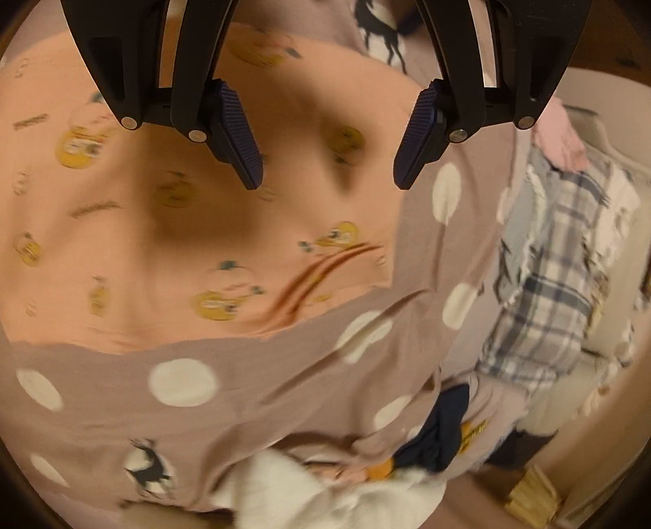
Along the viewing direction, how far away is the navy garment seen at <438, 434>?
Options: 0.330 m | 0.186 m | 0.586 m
0.330 m
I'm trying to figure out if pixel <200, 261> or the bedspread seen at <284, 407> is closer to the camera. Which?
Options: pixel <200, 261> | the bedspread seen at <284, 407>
pixel <200, 261>
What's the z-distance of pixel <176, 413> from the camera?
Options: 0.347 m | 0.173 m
0.173 m
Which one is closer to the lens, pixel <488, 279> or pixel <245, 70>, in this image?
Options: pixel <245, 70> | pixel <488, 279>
pixel <245, 70>
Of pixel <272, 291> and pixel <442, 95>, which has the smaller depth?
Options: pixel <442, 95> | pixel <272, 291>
pixel <442, 95>
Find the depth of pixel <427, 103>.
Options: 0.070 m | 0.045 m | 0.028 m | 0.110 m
0.070 m
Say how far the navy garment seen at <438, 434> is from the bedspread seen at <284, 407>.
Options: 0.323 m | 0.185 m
0.323 m
